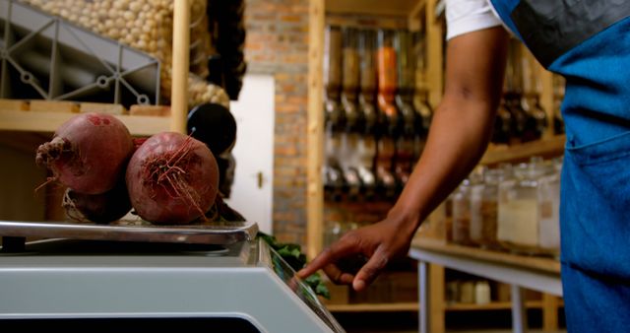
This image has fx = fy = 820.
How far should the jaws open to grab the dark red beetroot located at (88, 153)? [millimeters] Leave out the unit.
96
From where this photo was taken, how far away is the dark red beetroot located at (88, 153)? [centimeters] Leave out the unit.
95.8
